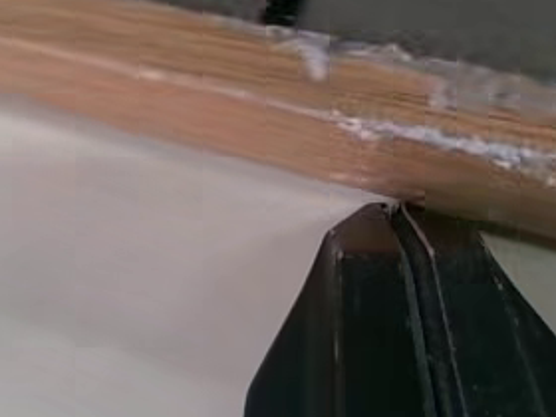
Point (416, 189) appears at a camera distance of 88mm.
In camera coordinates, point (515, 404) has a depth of 63mm.
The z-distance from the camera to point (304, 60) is 85mm.
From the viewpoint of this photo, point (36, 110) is 106mm away.
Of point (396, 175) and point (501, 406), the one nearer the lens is point (501, 406).
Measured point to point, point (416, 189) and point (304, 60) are 19mm apart.
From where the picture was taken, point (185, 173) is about 102mm away.
